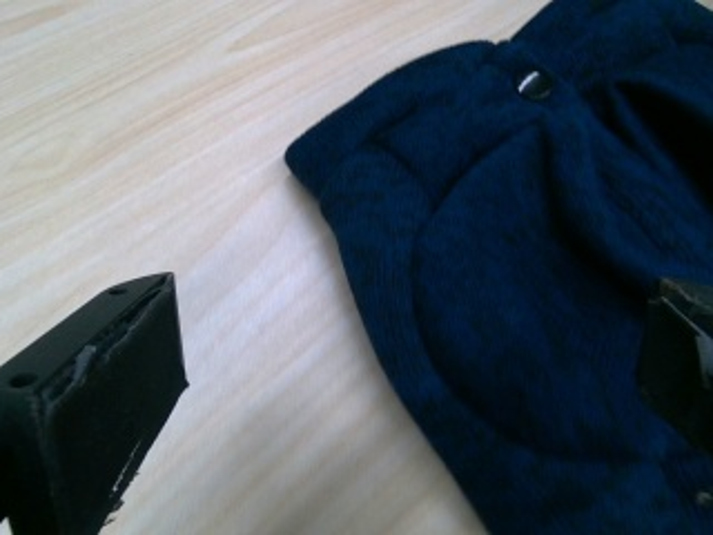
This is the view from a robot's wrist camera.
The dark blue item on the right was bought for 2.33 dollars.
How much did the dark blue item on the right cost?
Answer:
The dark blue item cost 2.33 dollars.
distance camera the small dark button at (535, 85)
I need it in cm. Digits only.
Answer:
15.9
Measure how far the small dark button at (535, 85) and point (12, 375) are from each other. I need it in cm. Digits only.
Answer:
16.0
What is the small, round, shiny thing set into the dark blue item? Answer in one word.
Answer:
Button
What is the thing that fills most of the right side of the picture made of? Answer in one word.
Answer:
Fabric
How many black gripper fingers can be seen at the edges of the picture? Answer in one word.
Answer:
Two
